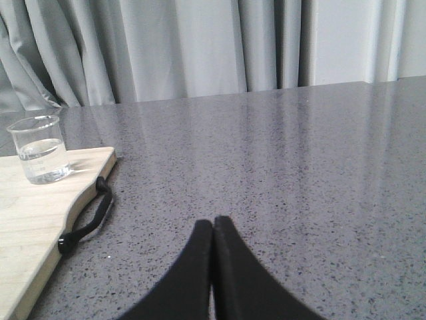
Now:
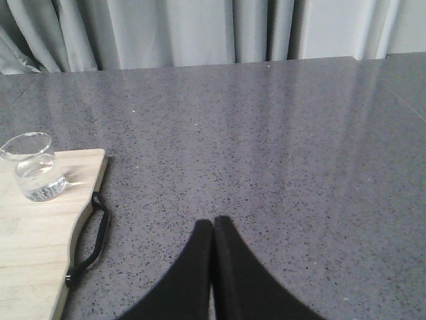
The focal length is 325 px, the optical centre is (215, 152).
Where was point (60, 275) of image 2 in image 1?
[52, 236]
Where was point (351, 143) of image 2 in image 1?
[371, 136]
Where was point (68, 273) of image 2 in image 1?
[61, 237]
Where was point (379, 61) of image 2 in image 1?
[391, 83]
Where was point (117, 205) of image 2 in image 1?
[122, 191]
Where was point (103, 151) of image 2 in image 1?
[112, 148]
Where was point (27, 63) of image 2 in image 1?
[49, 98]
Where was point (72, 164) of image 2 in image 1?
[80, 158]
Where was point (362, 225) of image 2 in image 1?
[393, 195]
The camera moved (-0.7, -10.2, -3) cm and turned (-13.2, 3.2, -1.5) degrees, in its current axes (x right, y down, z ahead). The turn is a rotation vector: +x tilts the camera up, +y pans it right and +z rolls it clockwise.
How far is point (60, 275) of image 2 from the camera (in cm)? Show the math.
Match in image 1: (52, 236)
Lens distortion: small
With the camera's turn undone = (52, 236) rotated by (13.2, -3.2, 1.5) degrees = (33, 156)
Shift in y = 156 - 275 = -119 px
Pixels from centre = 156 - 152 = 4 px
Depth = (focal length × move down - pixels from centre × move ahead) / shift = (325 × (-10.2) - 4 × (-3)) / (-119) = (-3315 - (-12)) / (-119) = -3303 / (-119) = 27.8 cm
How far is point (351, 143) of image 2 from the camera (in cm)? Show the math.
Match in image 1: (371, 136)
Lens distortion: small
With the camera's turn undone = (371, 136) rotated by (13.2, -3.2, 1.5) degrees = (356, 64)
Shift in y = 64 - 143 = -79 px
Pixels from centre = 64 - 152 = -88 px
Depth = (focal length × move down - pixels from centre × move ahead) / shift = (325 × (-10.2) - (-88) × (-3)) / (-79) = (-3315 - 264) / (-79) = -3579 / (-79) = 45.3 cm
